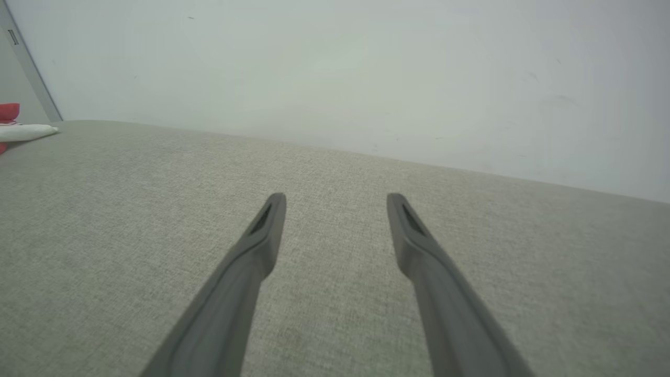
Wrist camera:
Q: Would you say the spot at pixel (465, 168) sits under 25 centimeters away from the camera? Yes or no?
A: No
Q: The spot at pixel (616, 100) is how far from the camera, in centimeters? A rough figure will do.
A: 35 centimeters
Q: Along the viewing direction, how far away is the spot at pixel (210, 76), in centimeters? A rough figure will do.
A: 53 centimeters
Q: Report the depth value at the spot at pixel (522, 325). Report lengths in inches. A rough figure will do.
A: 5 inches
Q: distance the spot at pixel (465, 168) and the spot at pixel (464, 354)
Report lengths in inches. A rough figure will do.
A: 18 inches
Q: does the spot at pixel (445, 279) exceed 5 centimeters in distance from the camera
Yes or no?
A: Yes
